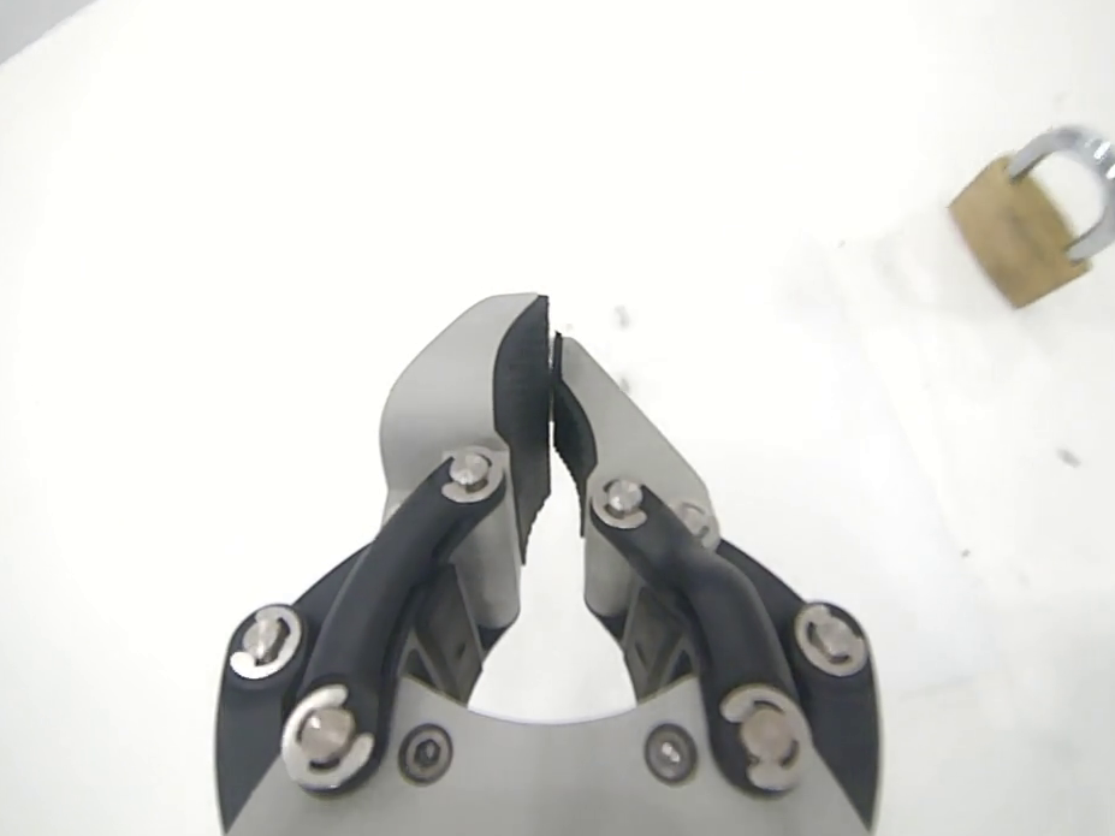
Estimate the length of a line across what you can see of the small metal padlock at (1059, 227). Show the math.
True size ≈ 4.1 cm
Edges: (1017, 153), (1085, 271)
Apparent size = √((1085 - 1017)² + (271 - 153)²) = 136 px
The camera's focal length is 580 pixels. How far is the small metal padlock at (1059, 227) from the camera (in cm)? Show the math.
Distance from the camera = focal length × true size / apparent size = 580 × 4.1 / 136 = 17.5 cm
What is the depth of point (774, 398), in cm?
20.5
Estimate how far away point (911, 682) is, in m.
0.176
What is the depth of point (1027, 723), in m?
0.169
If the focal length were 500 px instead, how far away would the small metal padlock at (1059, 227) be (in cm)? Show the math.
Distance from the camera = focal length × true size / apparent size = 500 × 4.1 / 136 = 15.1 cm
